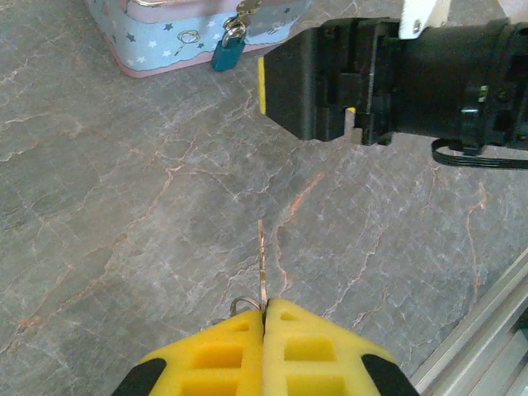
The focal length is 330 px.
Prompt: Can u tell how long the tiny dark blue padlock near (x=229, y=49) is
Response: Maybe 46 mm.

